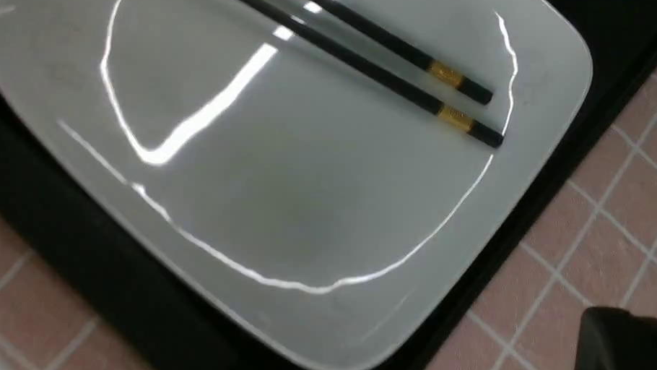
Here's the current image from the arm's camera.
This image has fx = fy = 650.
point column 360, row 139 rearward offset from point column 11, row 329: 1.9 inches
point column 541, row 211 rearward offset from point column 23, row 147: 2.2 inches
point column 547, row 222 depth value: 13.6 inches
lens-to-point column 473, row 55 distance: 14.1 inches
